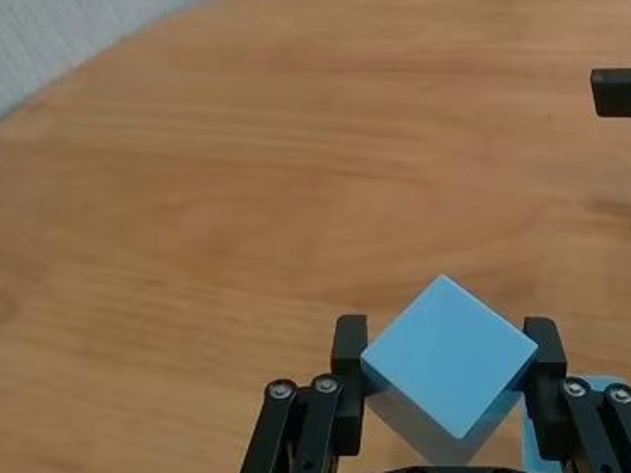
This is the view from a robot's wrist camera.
Determine whether the matte light blue cube at (x=443, y=368) is narrower than 1.5 cm. True or false? false
Quick one: depth of the matte light blue cube at (x=443, y=368)? Tell me briefly. The matte light blue cube at (x=443, y=368) appears at a camera distance of 15.6 cm.
